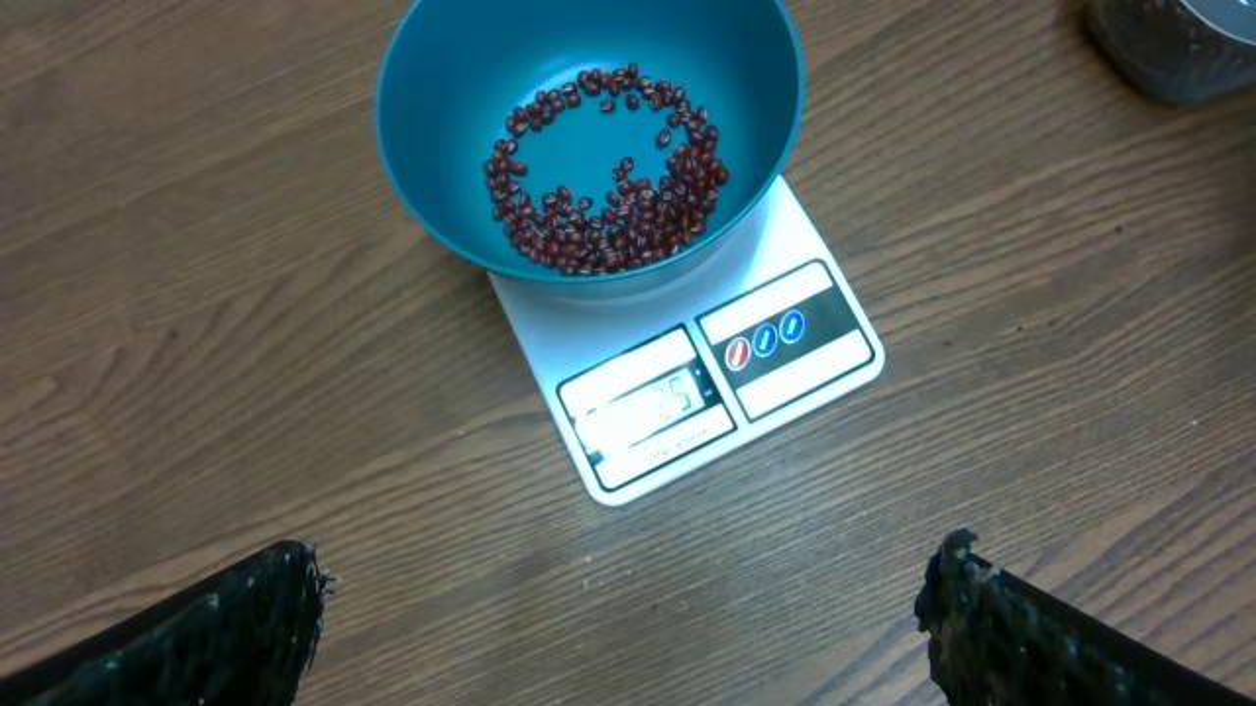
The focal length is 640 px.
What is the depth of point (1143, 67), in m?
0.322
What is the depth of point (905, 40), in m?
0.359
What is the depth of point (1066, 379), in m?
0.301
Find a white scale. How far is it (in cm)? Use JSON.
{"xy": [678, 369], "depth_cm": 29.6}
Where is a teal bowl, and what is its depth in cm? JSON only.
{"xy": [481, 51], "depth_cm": 28.8}
